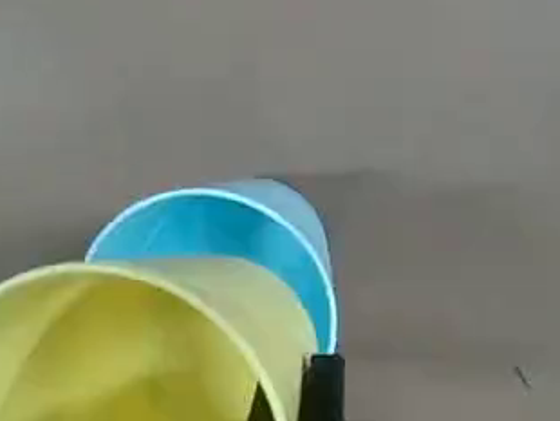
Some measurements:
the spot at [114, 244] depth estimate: 0.23 meters
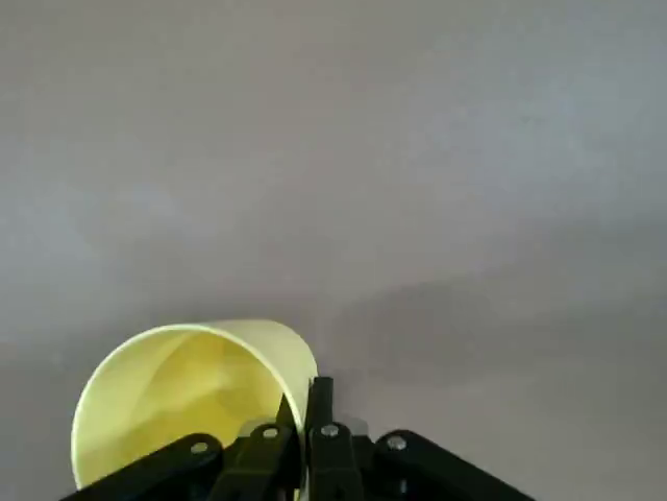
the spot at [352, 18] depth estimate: 0.29 meters
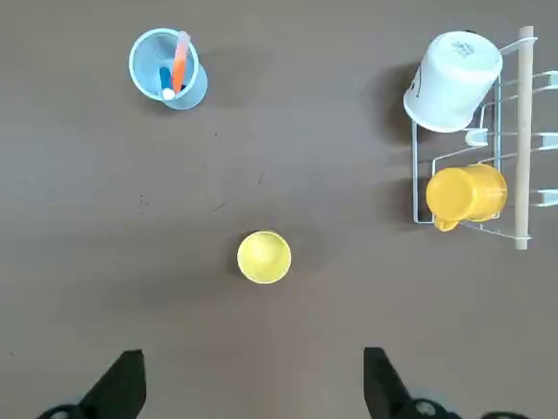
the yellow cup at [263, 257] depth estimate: 0.59 meters
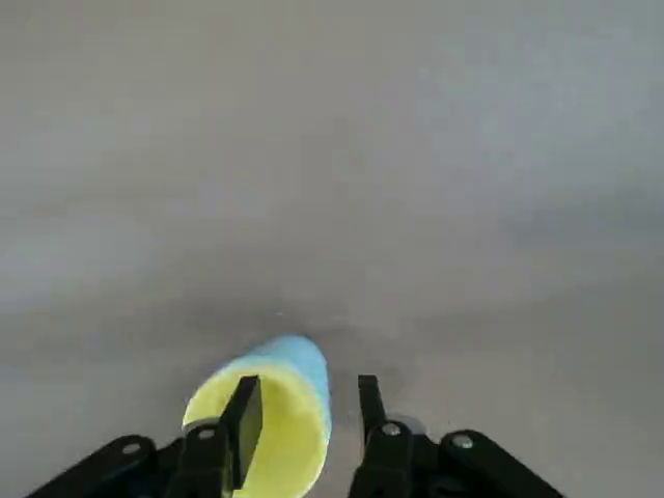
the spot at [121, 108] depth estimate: 0.31 meters
